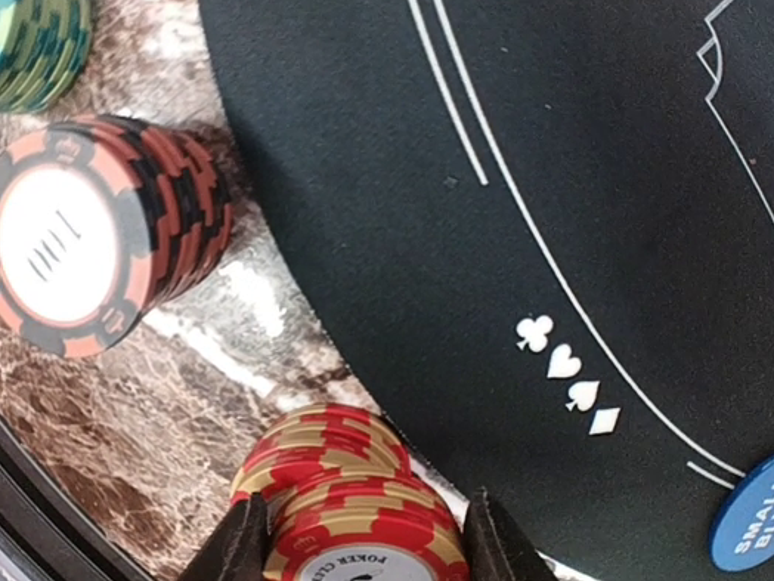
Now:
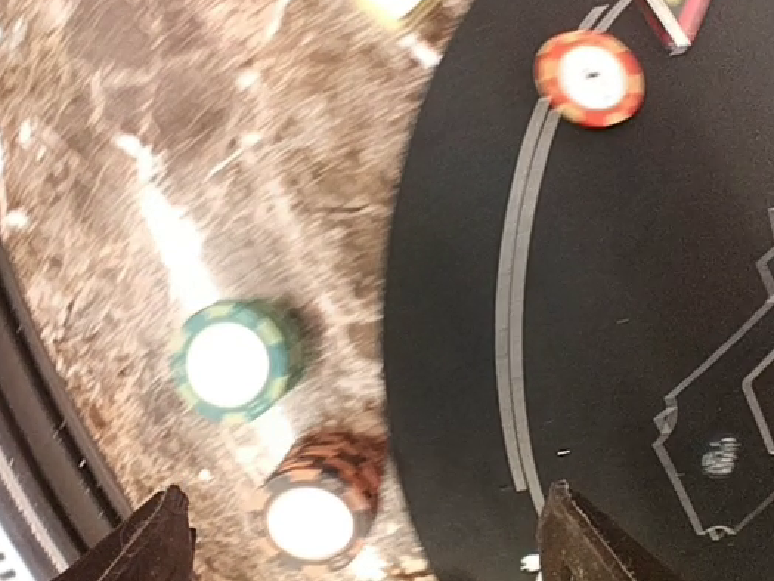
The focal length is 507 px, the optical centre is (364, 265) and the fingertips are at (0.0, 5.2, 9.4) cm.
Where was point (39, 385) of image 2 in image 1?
out of view
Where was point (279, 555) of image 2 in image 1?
[25, 323]
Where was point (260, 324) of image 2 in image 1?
out of view
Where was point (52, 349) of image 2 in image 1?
out of view
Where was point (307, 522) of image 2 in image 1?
[54, 245]
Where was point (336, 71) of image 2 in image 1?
out of view
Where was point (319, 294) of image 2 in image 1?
out of view
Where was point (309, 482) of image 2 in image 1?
[41, 157]
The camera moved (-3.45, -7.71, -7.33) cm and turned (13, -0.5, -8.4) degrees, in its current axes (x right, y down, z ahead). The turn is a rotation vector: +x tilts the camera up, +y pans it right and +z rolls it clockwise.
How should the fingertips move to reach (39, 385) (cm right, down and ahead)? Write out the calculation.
In image 1: out of view, so can't triangulate
Depth ≈ 19.4 cm
Right of the camera ≈ -14.9 cm
Down from the camera ≈ 5.4 cm
From the fingertips = (right, down, depth) − fingertips = (-14.9, 5.4, 19.4) − (0.0, 5.2, 9.4) = (-14.9, 0.2, 10.0) cm
Between the fingers? no
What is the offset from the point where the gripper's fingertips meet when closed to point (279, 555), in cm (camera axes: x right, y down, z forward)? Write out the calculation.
In image 1: (25, 323)
Lens distortion: too large to triangulate
Depth ≈ 14.8 cm
Right of the camera ≈ -2.8 cm
Down from the camera ≈ 9.6 cm
From the fingertips = (right, down, depth) − fingertips = (-2.8, 9.6, 14.8) − (0.0, 5.2, 9.4) = (-2.8, 4.4, 5.4) cm
Between the fingers? no
